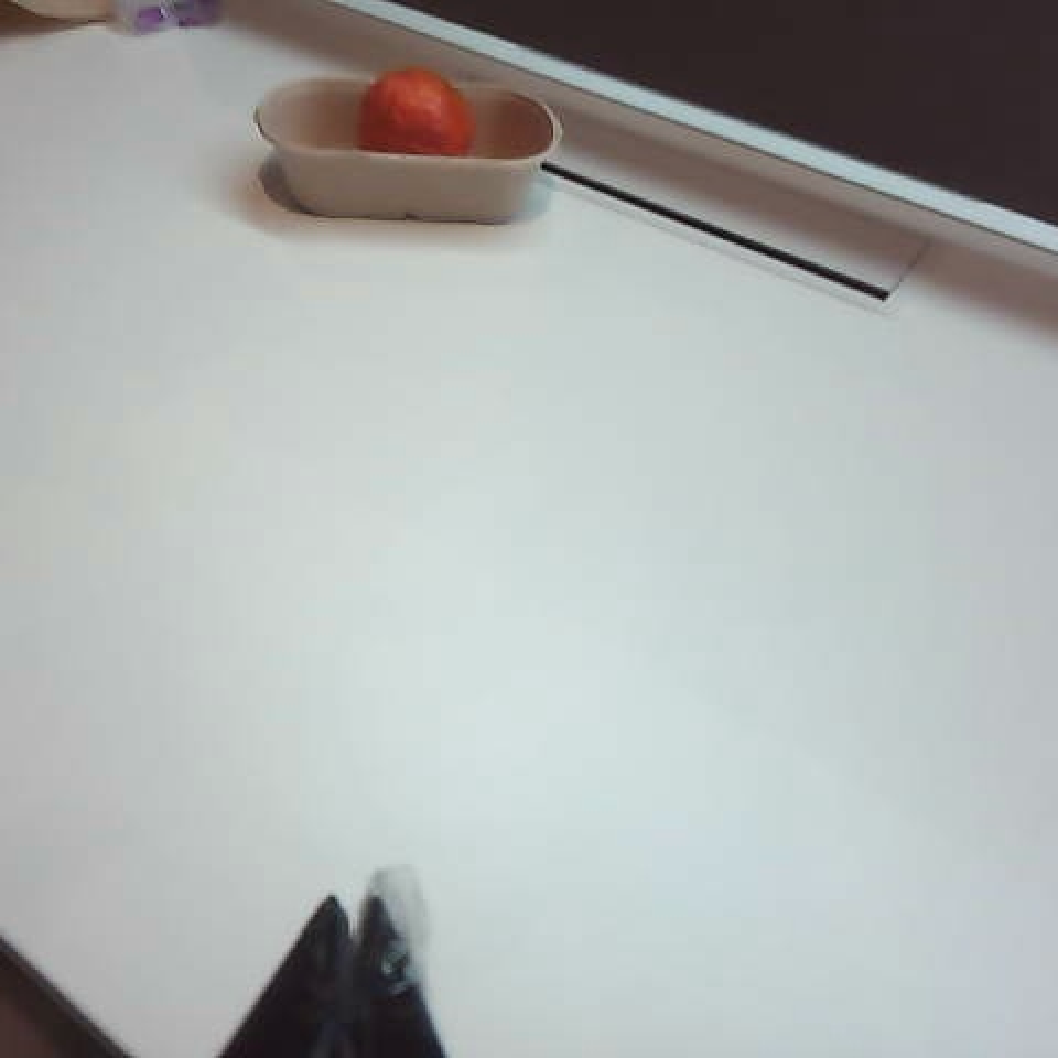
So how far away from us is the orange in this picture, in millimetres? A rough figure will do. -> 618
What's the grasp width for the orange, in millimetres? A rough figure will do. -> 71
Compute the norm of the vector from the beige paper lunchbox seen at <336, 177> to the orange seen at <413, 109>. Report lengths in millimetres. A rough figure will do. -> 64
